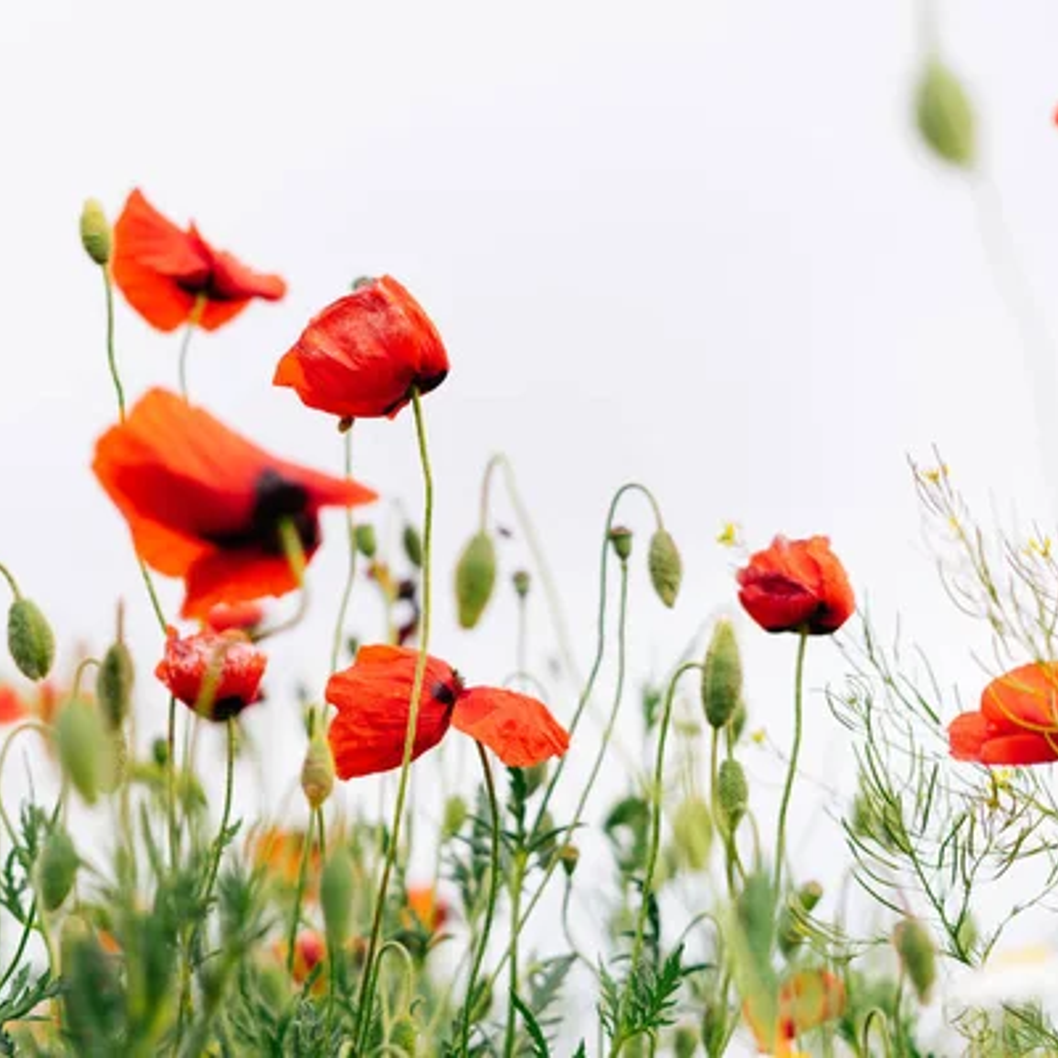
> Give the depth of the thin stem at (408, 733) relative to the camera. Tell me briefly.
About 72.6 cm.
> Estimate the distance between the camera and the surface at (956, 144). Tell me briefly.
Roughly 63.5 cm from the viewpoint.
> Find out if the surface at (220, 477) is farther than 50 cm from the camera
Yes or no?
yes
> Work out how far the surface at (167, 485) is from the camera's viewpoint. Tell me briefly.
It's 64.2 cm away.
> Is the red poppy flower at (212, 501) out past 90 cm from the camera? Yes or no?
no
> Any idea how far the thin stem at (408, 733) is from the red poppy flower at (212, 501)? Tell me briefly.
Just about 11.1 cm.
